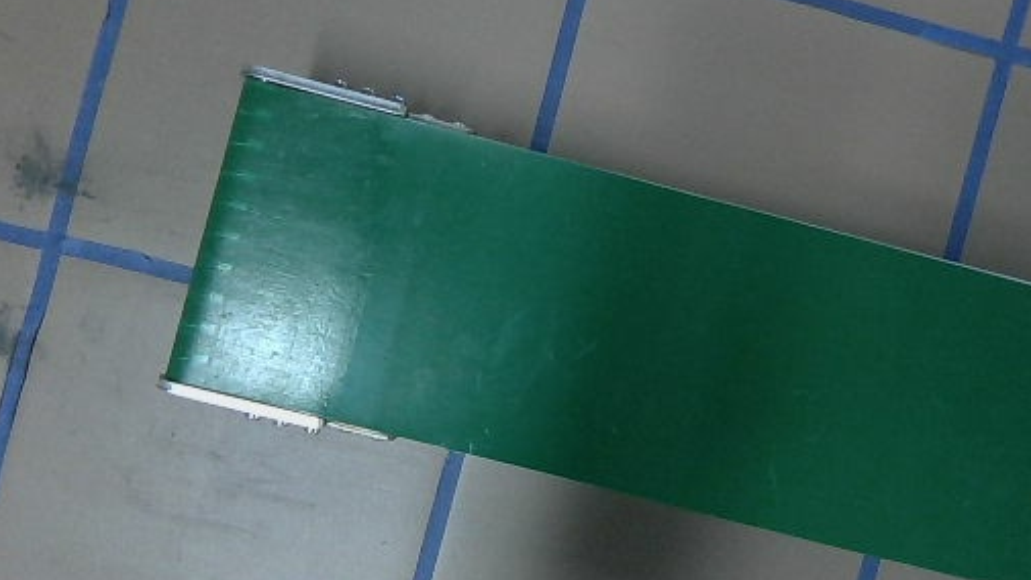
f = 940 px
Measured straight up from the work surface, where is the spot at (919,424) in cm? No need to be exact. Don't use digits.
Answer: Seven centimetres
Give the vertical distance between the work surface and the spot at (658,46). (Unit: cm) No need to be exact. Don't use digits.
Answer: Zero centimetres
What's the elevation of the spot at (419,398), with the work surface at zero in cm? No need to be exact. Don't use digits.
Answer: Seven centimetres
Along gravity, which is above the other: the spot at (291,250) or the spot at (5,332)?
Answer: The spot at (291,250)
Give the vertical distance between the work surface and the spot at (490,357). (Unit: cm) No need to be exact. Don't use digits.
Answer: Seven centimetres
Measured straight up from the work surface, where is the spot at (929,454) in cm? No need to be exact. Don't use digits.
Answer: Seven centimetres
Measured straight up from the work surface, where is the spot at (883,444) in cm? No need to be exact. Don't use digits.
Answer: Seven centimetres
